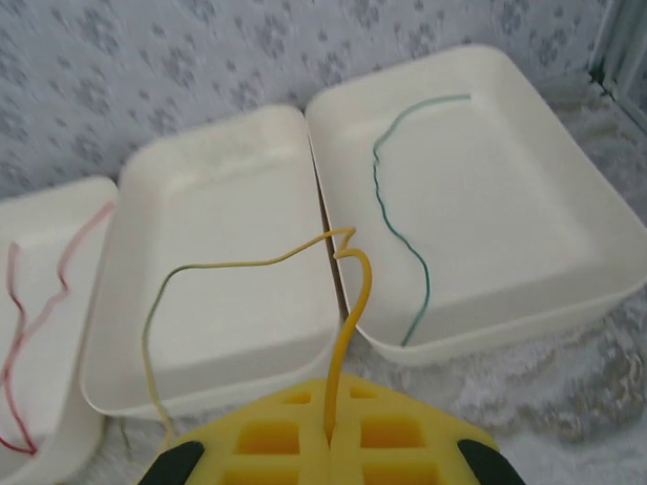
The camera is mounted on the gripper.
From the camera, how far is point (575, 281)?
Around 39.0 centimetres
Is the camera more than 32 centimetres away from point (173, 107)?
Yes
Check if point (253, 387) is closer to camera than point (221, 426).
No
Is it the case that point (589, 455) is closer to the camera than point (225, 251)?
Yes
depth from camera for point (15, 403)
Around 47.1 centimetres
